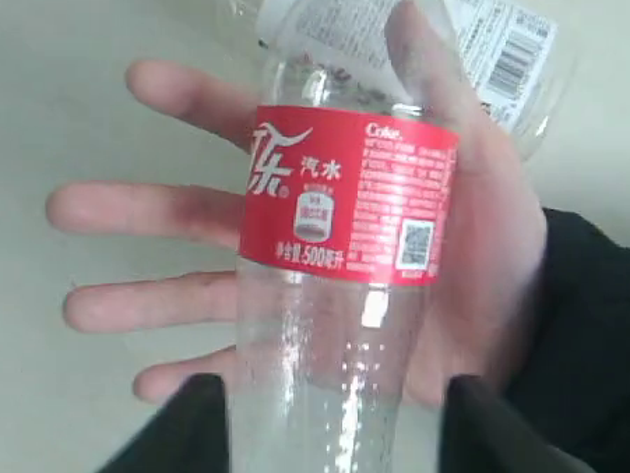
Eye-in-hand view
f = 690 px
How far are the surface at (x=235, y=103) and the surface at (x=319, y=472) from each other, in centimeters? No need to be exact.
12 cm
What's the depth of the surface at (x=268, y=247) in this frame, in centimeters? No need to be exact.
19 cm
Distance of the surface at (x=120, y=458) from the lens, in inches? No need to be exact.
3 in
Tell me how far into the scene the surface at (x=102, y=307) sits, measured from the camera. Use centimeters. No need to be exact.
20 cm
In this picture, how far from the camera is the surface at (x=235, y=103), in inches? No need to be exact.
9 in
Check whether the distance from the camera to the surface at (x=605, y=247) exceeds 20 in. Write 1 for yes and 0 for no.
0
